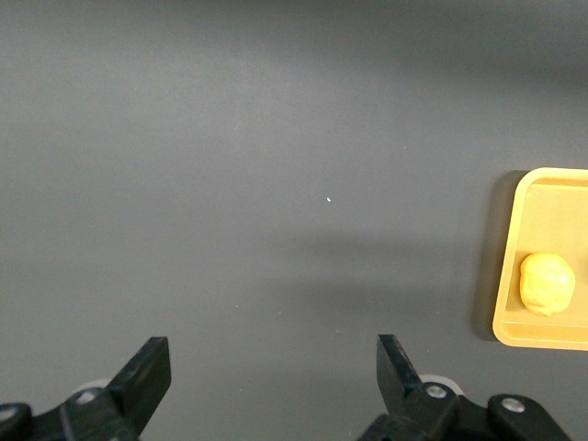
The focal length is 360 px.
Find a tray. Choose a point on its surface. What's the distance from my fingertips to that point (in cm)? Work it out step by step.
Where the fingertips would meet: at (274, 359), depth ≈ 16.4 cm
Tray: at (549, 207), depth ≈ 50.9 cm
Ahead = object depth − fingertip depth = 50.9 − 16.4 = 34.5 cm
Right of the fingertips ≈ 37.6 cm
Down from the fingertips ≈ -8.7 cm
Distance = √(ahead² + right² + down²) = √(34.5² + 37.6² + (-8.7)²) = 51.8 cm
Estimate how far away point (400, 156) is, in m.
0.502
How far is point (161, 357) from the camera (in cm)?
14.3
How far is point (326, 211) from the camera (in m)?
0.518
